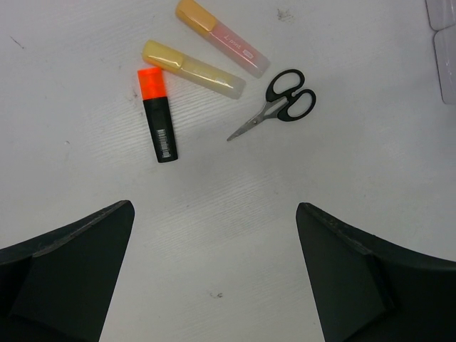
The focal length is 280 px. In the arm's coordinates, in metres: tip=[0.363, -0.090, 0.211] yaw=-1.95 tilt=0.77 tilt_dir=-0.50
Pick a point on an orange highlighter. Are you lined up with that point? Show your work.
Orange highlighter: at (155, 102)
Going straight down, the gripper lands at: (202, 169)
Error right in the image: about -0.053 m
Error up in the image: about 0.076 m
Image right, in the arm's axes = (cos(yaw), sin(yaw)) = (cos(-1.95), sin(-1.95)) = (-0.370, -0.929)
Image up, in the arm's axes = (-sin(yaw), cos(yaw)) = (0.929, -0.370)
Move = error right * image right + error up * image up = -0.053 * (-0.370, -0.929) + 0.076 * (0.929, -0.370) = (0.090, 0.021) m
Goal = tip + move = (0.363, -0.090) + (0.090, 0.021) = (0.453, -0.069) m
Length of the move = sqrt(0.090^2 + 0.021^2) = 0.092 m
Lined up (within 0.02 m)? 0.092 >= 0.02, so no
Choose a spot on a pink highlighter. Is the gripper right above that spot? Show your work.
Pink highlighter: at (189, 11)
Going straight down, the gripper lands at: (202, 169)
Error right in the image: about -0.015 m
Error up in the image: about 0.173 m
Image right, in the arm's axes = (cos(yaw), sin(yaw)) = (cos(-1.95), sin(-1.95)) = (-0.370, -0.929)
Image up, in the arm's axes = (-sin(yaw), cos(yaw)) = (0.929, -0.370)
Move = error right * image right + error up * image up = -0.015 * (-0.370, -0.929) + 0.173 * (0.929, -0.370) = (0.166, -0.050) m
Goal = tip + move = (0.363, -0.090) + (0.166, -0.050) = (0.529, -0.140) m
Length of the move = sqrt(0.166^2 + (-0.050)^2) = 0.173 m
Lined up (within 0.02 m)? 0.173 >= 0.02, so no
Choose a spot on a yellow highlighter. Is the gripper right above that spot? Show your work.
Yellow highlighter: at (159, 55)
Going straight down, the gripper lands at: (202, 169)
Error right in the image: about -0.047 m
Error up in the image: about 0.126 m
Image right, in the arm's axes = (cos(yaw), sin(yaw)) = (cos(-1.95), sin(-1.95)) = (-0.370, -0.929)
Image up, in the arm's axes = (-sin(yaw), cos(yaw)) = (0.929, -0.370)
Move = error right * image right + error up * image up = -0.047 * (-0.370, -0.929) + 0.126 * (0.929, -0.370) = (0.134, -0.003) m
Goal = tip + move = (0.363, -0.090) + (0.134, -0.003) = (0.497, -0.093) m
Length of the move = sqrt(0.134^2 + (-0.003)^2) = 0.134 m
Lined up (within 0.02 m)? 0.134 >= 0.02, so no
